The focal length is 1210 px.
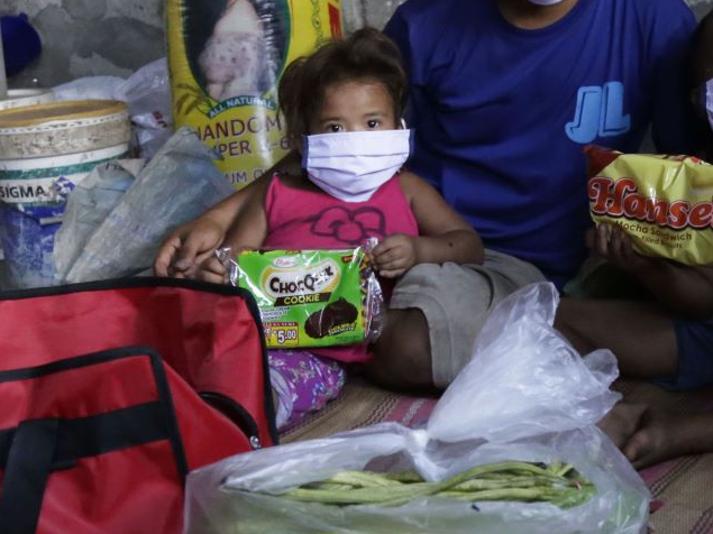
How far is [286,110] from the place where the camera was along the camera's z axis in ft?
8.52

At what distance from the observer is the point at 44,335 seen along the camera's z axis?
1.78 metres

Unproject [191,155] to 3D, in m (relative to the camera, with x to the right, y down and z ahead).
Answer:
(-0.38, -0.26, 2.96)

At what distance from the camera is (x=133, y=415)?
1.38 meters

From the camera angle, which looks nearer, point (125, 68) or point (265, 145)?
point (265, 145)

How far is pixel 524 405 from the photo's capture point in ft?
4.58

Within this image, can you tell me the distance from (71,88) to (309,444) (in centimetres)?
282

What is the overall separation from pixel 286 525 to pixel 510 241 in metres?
1.38

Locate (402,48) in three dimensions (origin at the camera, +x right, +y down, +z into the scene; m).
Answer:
(0.10, -0.46, 2.57)

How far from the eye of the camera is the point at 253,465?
4.31 feet

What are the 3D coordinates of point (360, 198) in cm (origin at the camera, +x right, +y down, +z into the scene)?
(1, -13, 242)

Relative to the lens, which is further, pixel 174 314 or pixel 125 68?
pixel 125 68

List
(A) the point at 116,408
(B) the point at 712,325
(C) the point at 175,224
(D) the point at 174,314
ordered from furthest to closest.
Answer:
1. (C) the point at 175,224
2. (B) the point at 712,325
3. (D) the point at 174,314
4. (A) the point at 116,408

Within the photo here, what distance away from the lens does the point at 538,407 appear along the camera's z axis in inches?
55.1

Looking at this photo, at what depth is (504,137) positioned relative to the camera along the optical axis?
2483mm

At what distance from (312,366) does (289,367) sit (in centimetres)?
5

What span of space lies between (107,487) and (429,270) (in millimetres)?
1037

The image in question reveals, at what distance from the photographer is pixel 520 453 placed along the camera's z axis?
132cm

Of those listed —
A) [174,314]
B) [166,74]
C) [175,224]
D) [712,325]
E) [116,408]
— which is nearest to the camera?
[116,408]

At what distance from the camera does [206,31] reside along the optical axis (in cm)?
325

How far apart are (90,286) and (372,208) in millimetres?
765

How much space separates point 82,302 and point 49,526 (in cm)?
47
